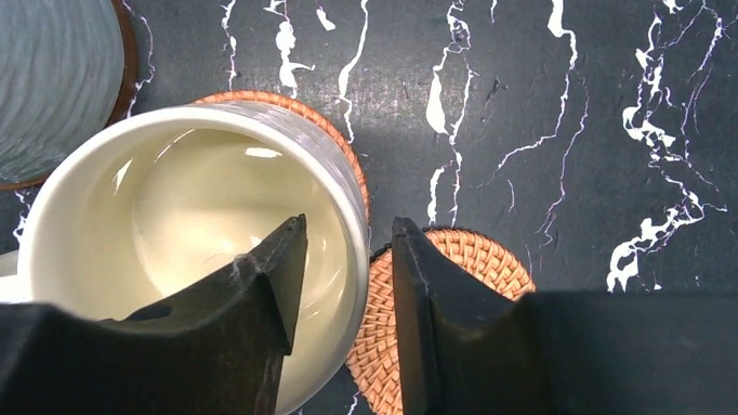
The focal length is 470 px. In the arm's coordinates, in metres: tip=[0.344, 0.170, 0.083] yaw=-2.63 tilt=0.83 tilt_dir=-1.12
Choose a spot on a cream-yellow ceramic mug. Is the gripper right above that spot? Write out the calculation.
Cream-yellow ceramic mug: pixel (182, 190)
Where the gripper would land: (346, 228)
Offset right in the image ≈ -0.066 m
Offset up in the image ≈ 0.009 m
Image right, in the arm's axes = (cos(yaw), sin(yaw)) = (cos(-2.63), sin(-2.63)) = (-0.872, -0.490)
Image up, in the arm's axes = (-sin(yaw), cos(yaw)) = (0.490, -0.872)
Move = offset right × image right + offset up × image up = -0.066 × (-0.872, -0.490) + 0.009 × (0.490, -0.872) = (0.062, 0.024) m
Target = tip + move = (0.344, 0.170) + (0.062, 0.024) = (0.406, 0.194) m
Distance to move = √(0.062² + 0.024²) = 0.066 m
Lined up (within 0.02 m)? 0.066 ≥ 0.02, so no
